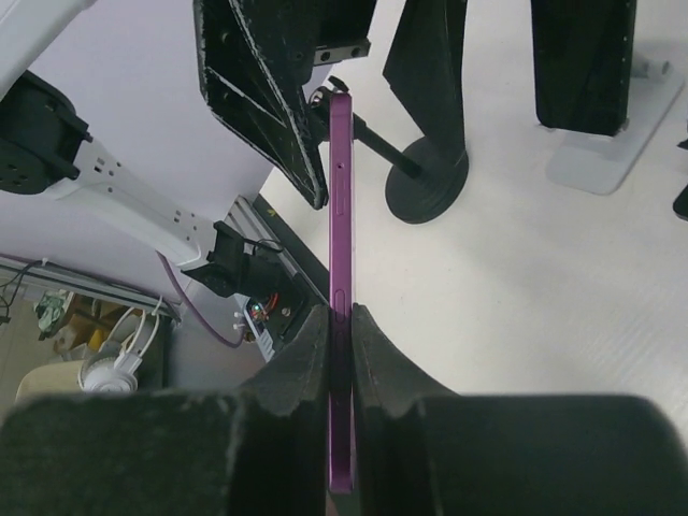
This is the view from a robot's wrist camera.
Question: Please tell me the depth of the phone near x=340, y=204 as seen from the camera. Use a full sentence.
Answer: The camera sees the phone near x=340, y=204 at a depth of 14.9 centimetres.

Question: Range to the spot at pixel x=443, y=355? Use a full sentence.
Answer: The spot at pixel x=443, y=355 has a depth from the camera of 40.6 centimetres.

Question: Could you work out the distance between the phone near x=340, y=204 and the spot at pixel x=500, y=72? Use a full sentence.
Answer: Taking depth into account, the phone near x=340, y=204 and the spot at pixel x=500, y=72 are 41.8 centimetres apart.

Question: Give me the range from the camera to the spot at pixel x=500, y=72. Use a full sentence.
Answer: The camera is separated from the spot at pixel x=500, y=72 by 47.2 centimetres.

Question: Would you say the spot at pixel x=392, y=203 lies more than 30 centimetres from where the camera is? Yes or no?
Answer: Yes.

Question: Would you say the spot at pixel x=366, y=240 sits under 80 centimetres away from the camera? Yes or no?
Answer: Yes.

